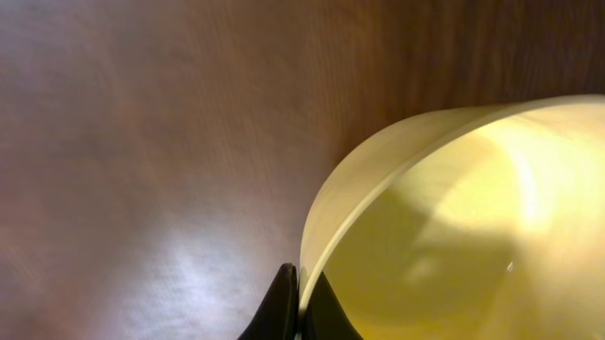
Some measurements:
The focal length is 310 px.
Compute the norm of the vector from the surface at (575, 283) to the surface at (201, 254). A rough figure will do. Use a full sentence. The surface at (201, 254) lies at a distance from the surface at (575, 283) of about 15 cm.
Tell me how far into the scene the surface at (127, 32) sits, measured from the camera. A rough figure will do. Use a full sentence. The surface at (127, 32) is at a depth of 10 cm.
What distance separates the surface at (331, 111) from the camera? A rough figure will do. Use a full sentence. The surface at (331, 111) lies at roughly 11 cm from the camera.
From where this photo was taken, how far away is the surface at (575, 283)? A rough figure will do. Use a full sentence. In camera coordinates, the surface at (575, 283) has a depth of 11 cm.
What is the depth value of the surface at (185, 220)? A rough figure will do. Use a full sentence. The surface at (185, 220) sits 13 cm from the camera.
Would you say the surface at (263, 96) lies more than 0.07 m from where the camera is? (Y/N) Y
